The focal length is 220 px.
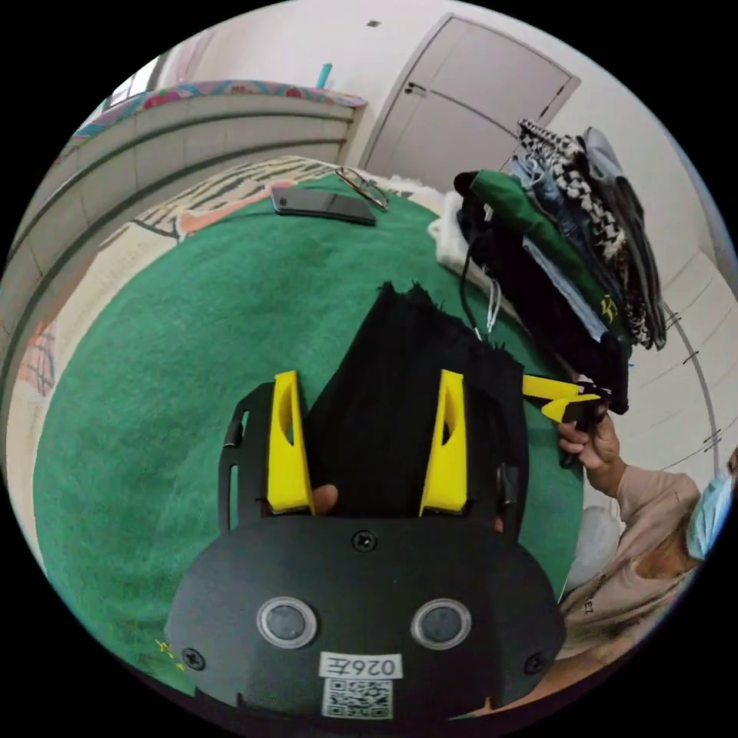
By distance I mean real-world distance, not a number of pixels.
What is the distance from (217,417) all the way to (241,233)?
209 mm

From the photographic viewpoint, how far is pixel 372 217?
29.0 cm

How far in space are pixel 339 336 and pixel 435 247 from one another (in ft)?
0.858

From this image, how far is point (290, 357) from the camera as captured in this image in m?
0.163

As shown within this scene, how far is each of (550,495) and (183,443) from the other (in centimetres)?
37.3

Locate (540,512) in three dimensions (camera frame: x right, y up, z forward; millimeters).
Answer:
(197, -159, 175)

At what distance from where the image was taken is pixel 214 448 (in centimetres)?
11.7

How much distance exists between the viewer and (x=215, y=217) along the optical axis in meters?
0.194

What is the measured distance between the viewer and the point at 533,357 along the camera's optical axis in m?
0.303

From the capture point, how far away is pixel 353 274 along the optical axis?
0.227 metres

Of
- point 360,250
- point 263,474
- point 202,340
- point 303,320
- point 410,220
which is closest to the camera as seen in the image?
point 263,474

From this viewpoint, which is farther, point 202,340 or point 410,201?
point 410,201

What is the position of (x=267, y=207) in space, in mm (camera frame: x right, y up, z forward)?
(-144, 231, 224)

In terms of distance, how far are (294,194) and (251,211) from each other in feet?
0.268

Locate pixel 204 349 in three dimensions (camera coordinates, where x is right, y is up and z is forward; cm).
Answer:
(-12.8, 2.0, 13.7)

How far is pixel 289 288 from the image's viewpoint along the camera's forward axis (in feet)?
0.621

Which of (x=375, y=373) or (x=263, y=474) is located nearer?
(x=263, y=474)

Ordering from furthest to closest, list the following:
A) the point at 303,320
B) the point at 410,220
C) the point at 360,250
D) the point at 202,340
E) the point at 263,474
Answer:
the point at 410,220
the point at 360,250
the point at 303,320
the point at 202,340
the point at 263,474

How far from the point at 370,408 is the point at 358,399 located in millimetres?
12

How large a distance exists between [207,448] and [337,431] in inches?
3.64

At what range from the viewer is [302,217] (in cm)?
24.0

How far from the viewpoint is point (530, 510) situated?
0.565 ft
